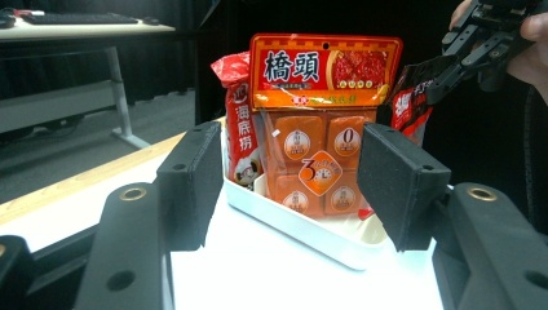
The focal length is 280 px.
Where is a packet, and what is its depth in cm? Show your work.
Location: (322, 75)
Opposite edges: (320, 217), (326, 35)
Apparent size = √((326 - 320)² + (217 - 35)²) = 182 px
Actual size ≈ 23.0 cm
Depth = focal length × actual size / apparent size = 280 × 23.0 / 182 = 35.4 cm
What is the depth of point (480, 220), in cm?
6.2
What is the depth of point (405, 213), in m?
0.081
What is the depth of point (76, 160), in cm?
158.3
